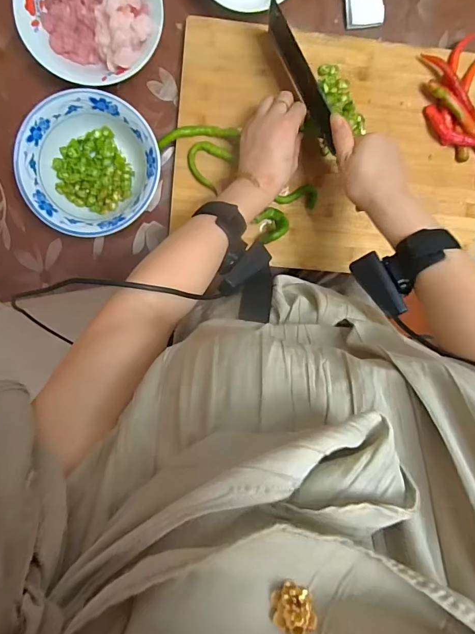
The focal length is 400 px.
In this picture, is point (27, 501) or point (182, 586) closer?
point (182, 586)

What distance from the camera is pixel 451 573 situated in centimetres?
16.7

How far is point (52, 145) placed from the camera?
19.56 inches

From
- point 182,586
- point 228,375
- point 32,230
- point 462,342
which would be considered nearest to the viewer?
point 182,586

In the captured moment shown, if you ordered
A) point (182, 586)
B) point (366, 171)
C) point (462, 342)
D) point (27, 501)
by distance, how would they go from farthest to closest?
1. point (366, 171)
2. point (462, 342)
3. point (27, 501)
4. point (182, 586)

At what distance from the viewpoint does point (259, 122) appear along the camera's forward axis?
464 millimetres

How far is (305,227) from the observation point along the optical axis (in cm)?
56.7

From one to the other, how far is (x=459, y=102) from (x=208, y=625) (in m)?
0.64

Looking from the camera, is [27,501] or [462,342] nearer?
[27,501]

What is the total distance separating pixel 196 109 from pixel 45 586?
1.769ft

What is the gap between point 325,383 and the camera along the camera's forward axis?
23.3 centimetres

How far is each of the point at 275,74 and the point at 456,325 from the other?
392 mm

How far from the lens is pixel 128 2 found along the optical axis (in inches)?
17.67

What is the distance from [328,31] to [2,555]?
64.7 cm

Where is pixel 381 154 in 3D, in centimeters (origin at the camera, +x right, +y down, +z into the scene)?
(15.0, -17.1, 41.3)

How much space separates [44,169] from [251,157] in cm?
27.8

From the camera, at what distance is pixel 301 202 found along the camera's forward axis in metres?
0.56

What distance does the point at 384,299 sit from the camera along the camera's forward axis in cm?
43.0

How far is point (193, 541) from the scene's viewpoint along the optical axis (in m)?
0.14

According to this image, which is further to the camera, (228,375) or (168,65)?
(168,65)

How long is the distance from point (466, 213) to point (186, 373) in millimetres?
540

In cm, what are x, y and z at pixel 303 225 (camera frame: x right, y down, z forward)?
(9.4, -13.3, 56.6)

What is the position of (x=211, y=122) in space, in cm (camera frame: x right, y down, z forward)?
(-3.6, -27.2, 52.8)
